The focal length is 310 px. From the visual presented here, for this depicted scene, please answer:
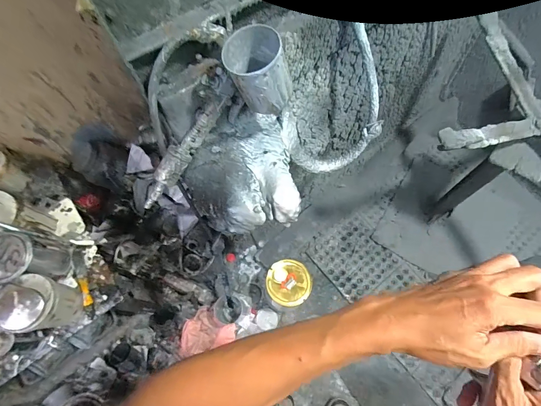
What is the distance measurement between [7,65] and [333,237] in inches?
47.53

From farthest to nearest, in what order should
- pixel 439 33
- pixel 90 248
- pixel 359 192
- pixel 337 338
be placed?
pixel 359 192
pixel 439 33
pixel 90 248
pixel 337 338

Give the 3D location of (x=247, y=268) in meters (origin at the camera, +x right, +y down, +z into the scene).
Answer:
(-0.098, 0.290, 1.365)

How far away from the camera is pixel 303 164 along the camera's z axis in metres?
0.73

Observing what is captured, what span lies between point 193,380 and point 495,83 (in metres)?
1.57

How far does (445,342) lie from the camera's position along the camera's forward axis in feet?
0.82

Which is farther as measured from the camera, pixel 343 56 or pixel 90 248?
pixel 90 248

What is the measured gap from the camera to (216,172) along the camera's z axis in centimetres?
49.4

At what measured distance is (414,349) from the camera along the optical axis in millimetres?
256

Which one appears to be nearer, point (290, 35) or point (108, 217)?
point (290, 35)

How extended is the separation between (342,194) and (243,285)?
62.3cm

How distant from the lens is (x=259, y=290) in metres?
1.32

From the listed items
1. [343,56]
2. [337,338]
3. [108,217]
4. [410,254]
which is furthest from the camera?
[410,254]

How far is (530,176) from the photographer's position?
768 mm

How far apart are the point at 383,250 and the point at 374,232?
0.09m

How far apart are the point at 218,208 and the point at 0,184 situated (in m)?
0.72

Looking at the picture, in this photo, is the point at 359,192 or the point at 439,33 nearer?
the point at 439,33

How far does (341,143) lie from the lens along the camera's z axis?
36.41 inches

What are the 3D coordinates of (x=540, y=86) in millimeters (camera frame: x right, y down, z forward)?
(1038, -447, 1124)

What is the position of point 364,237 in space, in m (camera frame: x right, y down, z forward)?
(0.432, 0.158, 1.380)

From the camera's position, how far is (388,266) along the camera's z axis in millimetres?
1327

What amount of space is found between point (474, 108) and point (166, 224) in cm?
144.4

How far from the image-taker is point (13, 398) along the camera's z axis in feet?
3.43
